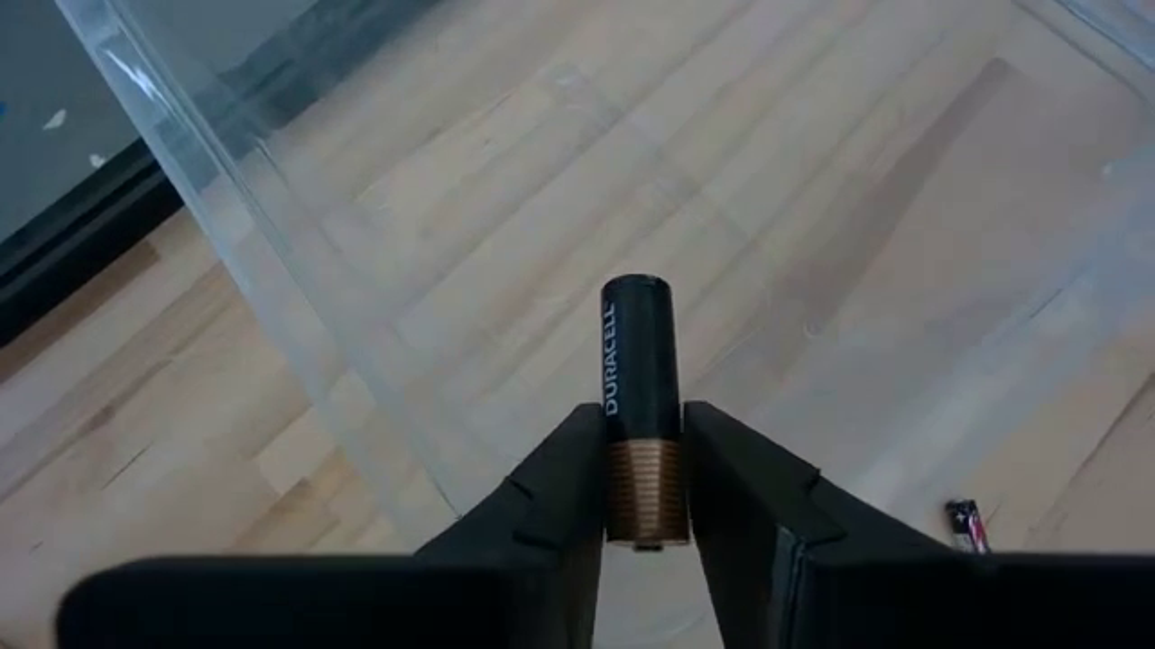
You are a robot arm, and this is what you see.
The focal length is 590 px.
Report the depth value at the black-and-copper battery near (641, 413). 9.9 centimetres.
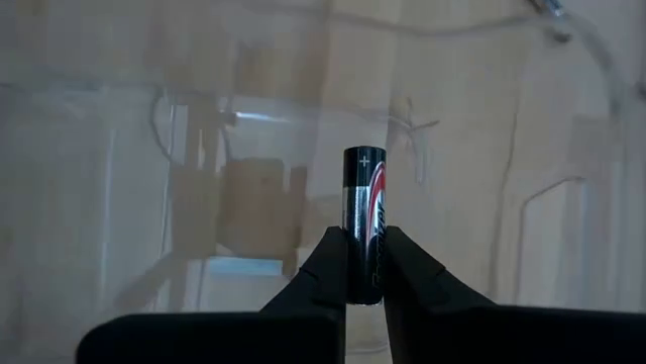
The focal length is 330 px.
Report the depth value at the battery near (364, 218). 9.3 centimetres.
